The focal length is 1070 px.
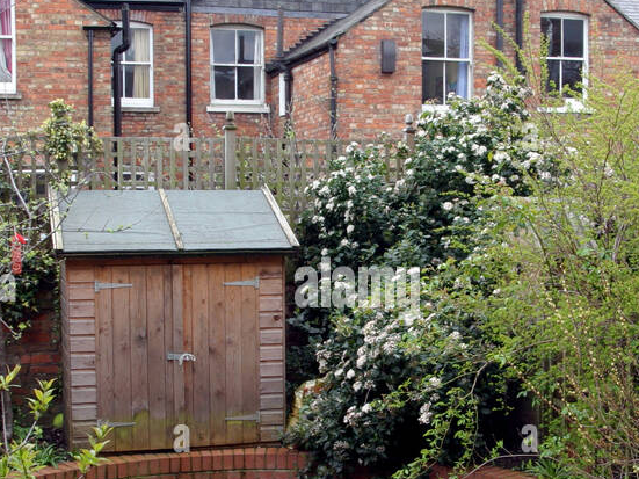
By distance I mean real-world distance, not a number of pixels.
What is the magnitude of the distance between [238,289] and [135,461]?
5.64 ft

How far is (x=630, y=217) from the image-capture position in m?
7.54

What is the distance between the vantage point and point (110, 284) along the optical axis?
30.0ft

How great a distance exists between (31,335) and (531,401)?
4925 millimetres

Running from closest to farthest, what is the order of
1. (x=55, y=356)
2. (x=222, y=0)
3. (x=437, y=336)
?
1. (x=437, y=336)
2. (x=55, y=356)
3. (x=222, y=0)

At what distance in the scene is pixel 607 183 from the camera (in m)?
7.54

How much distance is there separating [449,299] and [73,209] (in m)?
3.63

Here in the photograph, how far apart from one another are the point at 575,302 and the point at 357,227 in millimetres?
4328

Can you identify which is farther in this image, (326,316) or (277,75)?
(277,75)

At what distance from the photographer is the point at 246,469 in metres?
9.17

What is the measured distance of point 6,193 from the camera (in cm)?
1081

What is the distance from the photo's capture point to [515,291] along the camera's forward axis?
296 inches

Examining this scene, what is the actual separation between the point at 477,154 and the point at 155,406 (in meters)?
4.31

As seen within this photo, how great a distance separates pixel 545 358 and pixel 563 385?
28 cm

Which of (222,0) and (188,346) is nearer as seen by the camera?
(188,346)

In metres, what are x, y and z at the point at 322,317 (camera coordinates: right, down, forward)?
(0.04, 0.78, 10.76)

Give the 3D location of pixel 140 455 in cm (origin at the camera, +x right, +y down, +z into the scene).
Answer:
(-152, 184, 909)

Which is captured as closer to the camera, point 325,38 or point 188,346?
point 188,346

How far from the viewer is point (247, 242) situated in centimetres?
947

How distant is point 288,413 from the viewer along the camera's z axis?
9.84 meters

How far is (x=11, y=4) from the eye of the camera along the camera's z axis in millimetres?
17848

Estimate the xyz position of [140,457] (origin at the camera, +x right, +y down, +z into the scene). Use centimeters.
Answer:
(-151, 185, 902)

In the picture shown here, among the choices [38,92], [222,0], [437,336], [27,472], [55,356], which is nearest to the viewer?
[27,472]
